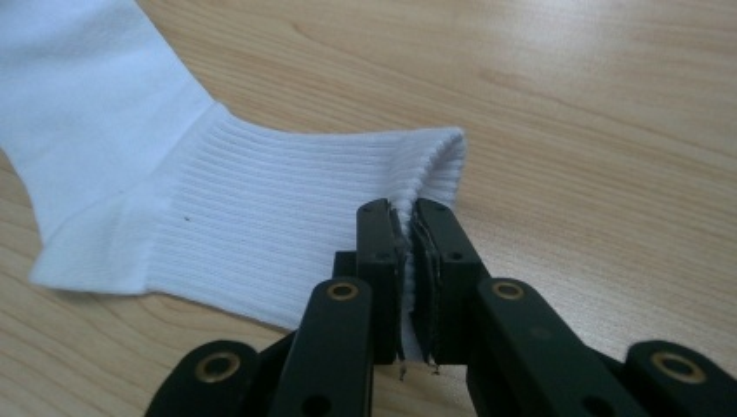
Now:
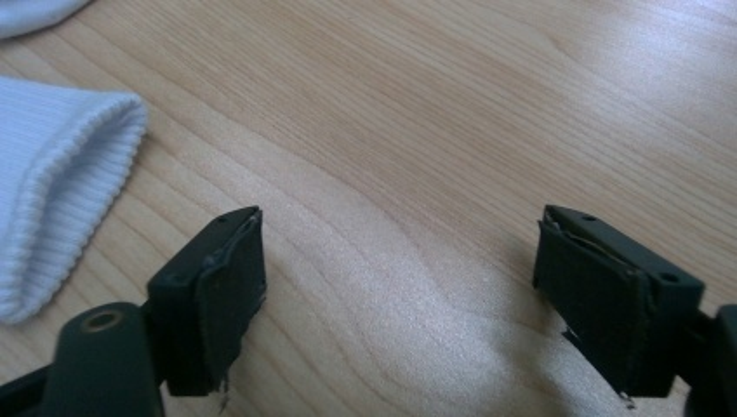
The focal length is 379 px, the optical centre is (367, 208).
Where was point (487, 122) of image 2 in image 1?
[240, 106]
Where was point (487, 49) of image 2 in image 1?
[242, 47]
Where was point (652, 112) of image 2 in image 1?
[367, 65]
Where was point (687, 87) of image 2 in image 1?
[394, 39]
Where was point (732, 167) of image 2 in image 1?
[421, 94]
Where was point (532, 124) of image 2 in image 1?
[275, 98]
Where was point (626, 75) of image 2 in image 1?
[349, 40]
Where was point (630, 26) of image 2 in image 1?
out of view
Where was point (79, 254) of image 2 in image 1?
out of view
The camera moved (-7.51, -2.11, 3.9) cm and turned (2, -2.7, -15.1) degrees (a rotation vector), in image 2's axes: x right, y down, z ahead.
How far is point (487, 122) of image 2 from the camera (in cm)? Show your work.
Match in image 1: (240, 106)
Lens distortion: small
Without the rotation = (240, 106) rotated by (-2, 2.7, 15.1) degrees = (289, 95)
Parallax in x = 289 - 487 = -198 px
Pixels from centre = 289 - 367 = -78 px
Depth = (focal length * move right - pixels from centre * move ahead) / parallax = (379 * (-7.51) - (-78) * 3.9) / (-198) = (-2846.29 - (-304.2)) / (-198) = -2542.09 / (-198) = 12.8 cm
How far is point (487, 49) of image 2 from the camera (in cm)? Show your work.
Match in image 1: (242, 47)
Lens distortion: small
Without the rotation = (242, 47) rotated by (-2, 2.7, 15.1) degrees = (306, 40)
Parallax in x = 306 - 487 = -181 px
Pixels from centre = 306 - 367 = -61 px
Depth = (focal length * move right - pixels from centre * move ahead) / parallax = (379 * (-7.51) - (-61) * 3.9) / (-181) = (-2846.29 - (-237.9)) / (-181) = -2608.39 / (-181) = 14.4 cm
